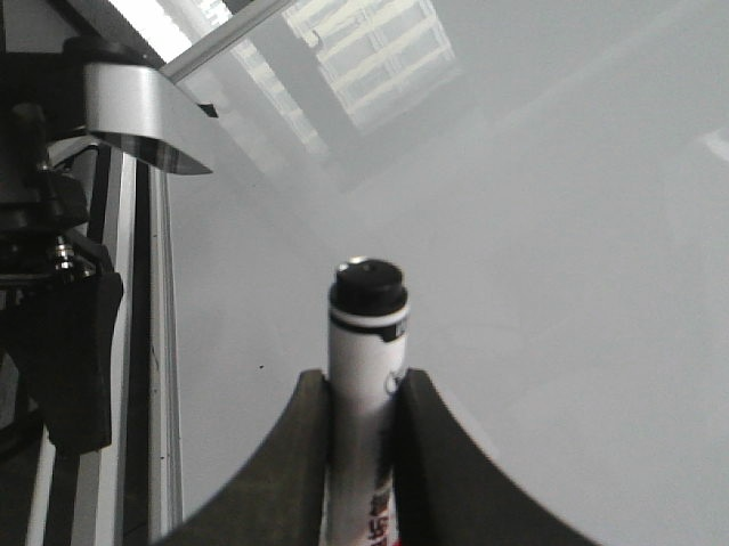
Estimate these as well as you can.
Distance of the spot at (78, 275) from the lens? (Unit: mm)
Around 235 mm
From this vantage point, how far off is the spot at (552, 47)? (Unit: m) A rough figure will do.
Around 0.37 m
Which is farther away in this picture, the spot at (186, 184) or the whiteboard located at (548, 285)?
The spot at (186, 184)
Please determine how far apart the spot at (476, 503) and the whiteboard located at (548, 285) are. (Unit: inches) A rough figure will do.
Around 8 in
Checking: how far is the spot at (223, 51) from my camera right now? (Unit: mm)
Around 687 mm
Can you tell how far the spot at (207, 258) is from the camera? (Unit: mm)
Around 418 mm
